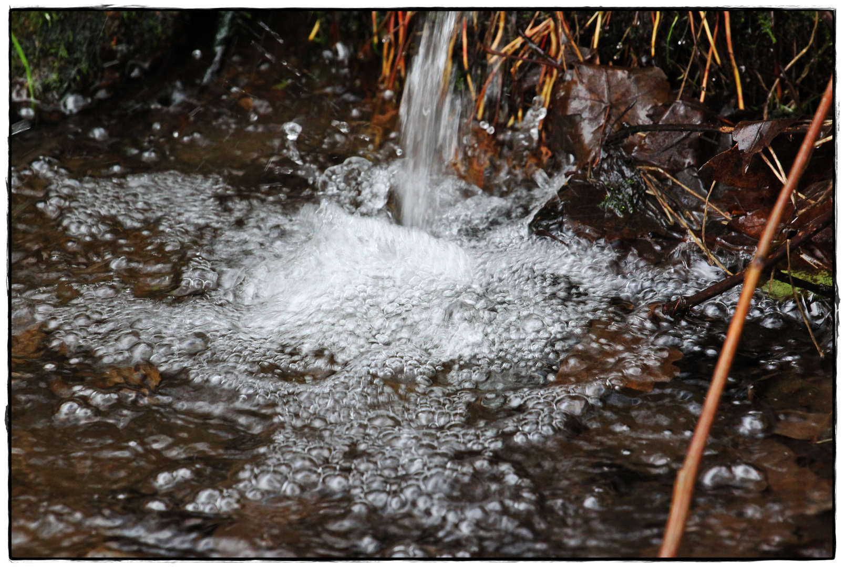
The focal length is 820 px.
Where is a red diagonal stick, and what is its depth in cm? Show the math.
Position in the image: (733, 343)
Endpoints: (662, 556), (831, 77)
Size in the image = √((831 - 662)² + (556 - 77)²) = 508 px
True size ≈ 32.0 cm
Distance = focal length · true size / size in the image = 820 · 32.0 / 508 = 51.7 cm
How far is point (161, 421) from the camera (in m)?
0.704
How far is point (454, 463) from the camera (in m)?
0.661
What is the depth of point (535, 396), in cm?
72.8
